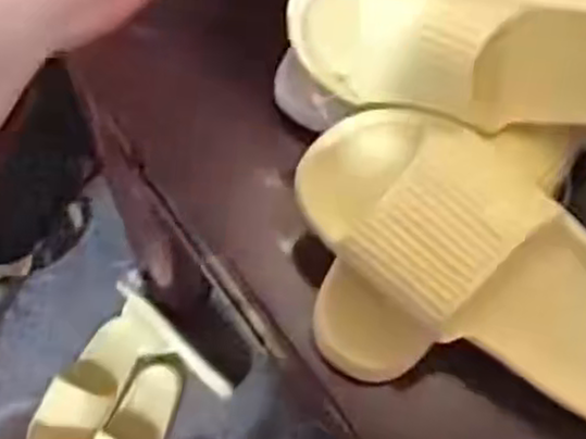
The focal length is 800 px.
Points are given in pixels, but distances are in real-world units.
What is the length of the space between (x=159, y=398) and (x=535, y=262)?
0.892m

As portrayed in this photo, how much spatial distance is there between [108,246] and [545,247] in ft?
3.376

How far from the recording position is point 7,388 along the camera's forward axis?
51.77 inches

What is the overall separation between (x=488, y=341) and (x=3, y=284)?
1012mm

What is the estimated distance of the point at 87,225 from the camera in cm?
136.8

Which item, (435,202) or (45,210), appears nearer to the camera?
(435,202)

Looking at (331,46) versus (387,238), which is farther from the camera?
(331,46)

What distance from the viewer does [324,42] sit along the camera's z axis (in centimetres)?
51.0

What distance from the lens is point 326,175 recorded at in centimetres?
49.3

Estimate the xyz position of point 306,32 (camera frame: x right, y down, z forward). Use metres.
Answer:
(0.007, -0.116, 0.507)

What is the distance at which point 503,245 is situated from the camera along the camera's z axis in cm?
44.3

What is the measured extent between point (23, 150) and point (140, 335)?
1.171ft

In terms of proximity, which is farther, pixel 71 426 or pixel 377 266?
pixel 71 426

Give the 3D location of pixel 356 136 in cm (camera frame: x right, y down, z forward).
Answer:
(3.7, -4.9, 48.7)

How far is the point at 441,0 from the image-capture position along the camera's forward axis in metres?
0.452

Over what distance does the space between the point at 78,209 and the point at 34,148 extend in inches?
5.08

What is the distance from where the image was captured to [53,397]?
4.039 ft

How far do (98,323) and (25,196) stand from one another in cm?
25.5

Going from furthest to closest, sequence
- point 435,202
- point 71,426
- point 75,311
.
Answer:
1. point 75,311
2. point 71,426
3. point 435,202

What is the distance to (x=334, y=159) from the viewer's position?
0.492 metres

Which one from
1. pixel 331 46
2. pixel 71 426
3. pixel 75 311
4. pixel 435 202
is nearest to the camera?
pixel 435 202

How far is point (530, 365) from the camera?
0.487m

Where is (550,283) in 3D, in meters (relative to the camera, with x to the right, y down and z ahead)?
(0.150, 0.038, 0.478)
